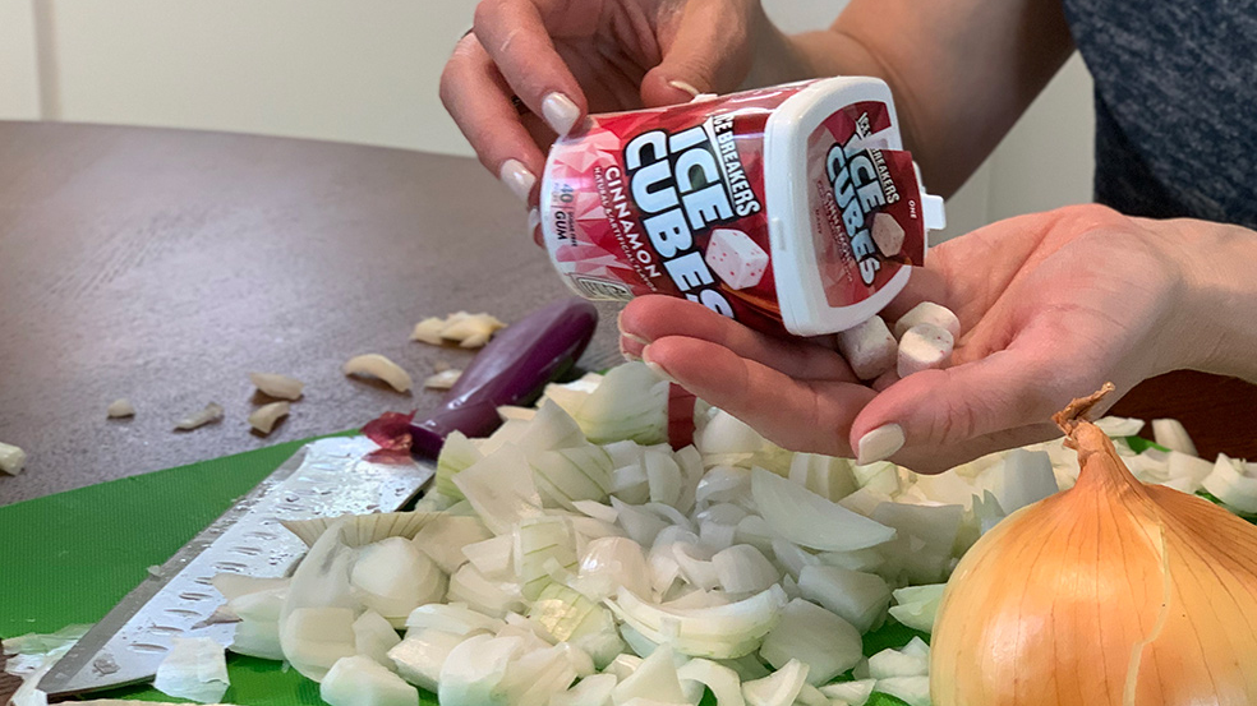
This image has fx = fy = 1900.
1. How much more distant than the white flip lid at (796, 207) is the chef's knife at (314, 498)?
11.0 cm
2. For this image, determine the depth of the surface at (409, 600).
47.3 cm
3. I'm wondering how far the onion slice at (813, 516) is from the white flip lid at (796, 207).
9.6 cm
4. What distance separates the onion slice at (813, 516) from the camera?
48.4 cm
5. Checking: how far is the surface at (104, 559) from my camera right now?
50.5 cm
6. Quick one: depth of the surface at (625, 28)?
56.2 cm
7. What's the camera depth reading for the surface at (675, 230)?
43.9 cm
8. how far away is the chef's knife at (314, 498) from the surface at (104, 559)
5.8 cm
